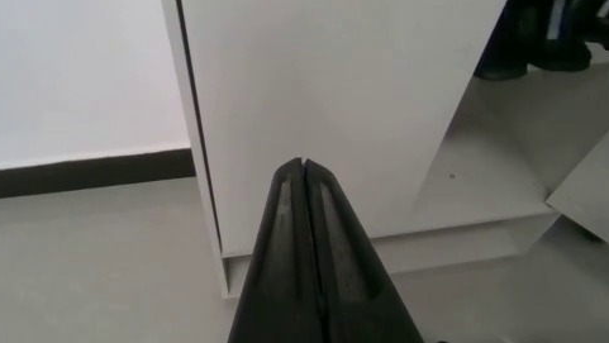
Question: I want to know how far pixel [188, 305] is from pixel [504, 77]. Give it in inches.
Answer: 19.5 inches.

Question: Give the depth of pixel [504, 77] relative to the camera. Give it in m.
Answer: 0.442 metres.

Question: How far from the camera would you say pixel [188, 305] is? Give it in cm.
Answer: 59.2 centimetres.

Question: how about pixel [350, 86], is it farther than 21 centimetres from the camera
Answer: Yes.

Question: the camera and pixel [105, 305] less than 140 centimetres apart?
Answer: Yes.

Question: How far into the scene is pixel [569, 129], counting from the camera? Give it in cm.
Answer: 56.0 centimetres.

